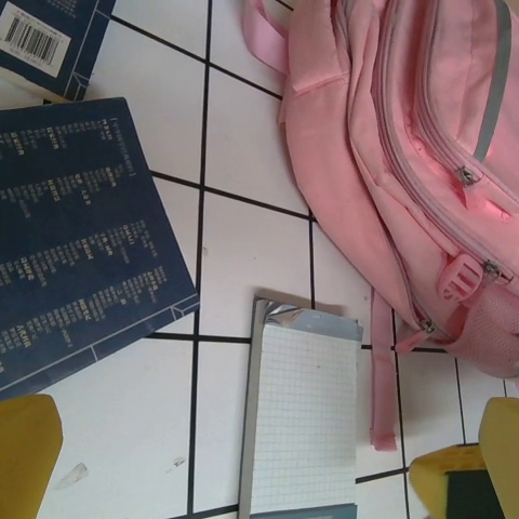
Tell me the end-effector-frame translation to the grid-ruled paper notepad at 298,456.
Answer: 0.8 in to the right / 6.8 in down / 5.1 in forward.
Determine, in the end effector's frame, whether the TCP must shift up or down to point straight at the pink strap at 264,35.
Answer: Up.
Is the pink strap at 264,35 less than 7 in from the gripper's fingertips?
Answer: No.
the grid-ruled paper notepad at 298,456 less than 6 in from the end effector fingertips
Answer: No.
